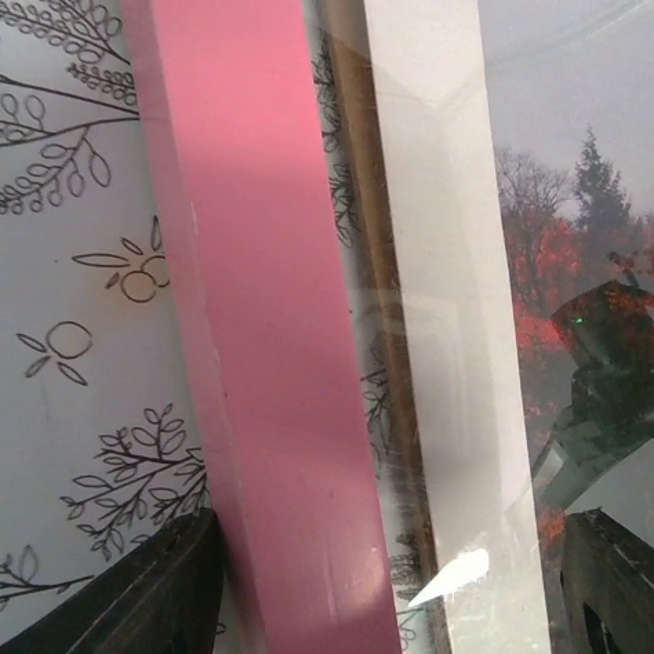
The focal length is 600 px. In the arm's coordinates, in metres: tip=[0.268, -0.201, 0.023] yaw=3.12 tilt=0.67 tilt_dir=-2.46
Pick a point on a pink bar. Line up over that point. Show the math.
Pink bar: at (222, 51)
Going straight down, the gripper lands at: (389, 545)
Offset right in the image ≈ -0.026 m
Offset up in the image ≈ 0.071 m
Image right, in the arm's axes = (cos(yaw), sin(yaw)) = (cos(3.12), sin(3.12)) = (-1.000, 0.022)
Image up, in the arm's axes = (-sin(yaw), cos(yaw)) = (-0.022, -1.000)
Move = offset right × image right + offset up × image up = -0.026 × (-1.000, 0.022) + 0.071 × (-0.022, -1.000) = (0.024, -0.072) m
Goal = tip + move = (0.268, -0.201) + (0.024, -0.072) = (0.292, -0.273) m
Distance to move = √(0.024² + (-0.072)²) = 0.076 m
Lined up to begin with (within 0.02 m)? 0.076 ≥ 0.02, so no
